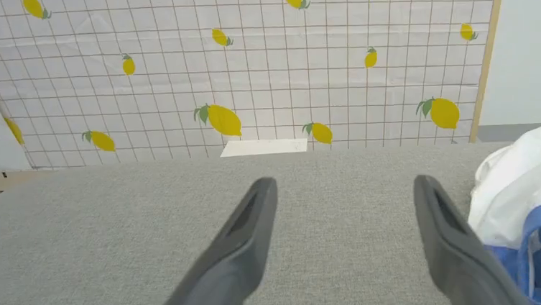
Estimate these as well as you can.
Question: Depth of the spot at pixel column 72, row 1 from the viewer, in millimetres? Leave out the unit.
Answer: 872

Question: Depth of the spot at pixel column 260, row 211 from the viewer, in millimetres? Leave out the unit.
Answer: 92

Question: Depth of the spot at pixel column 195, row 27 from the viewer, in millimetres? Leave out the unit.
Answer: 867

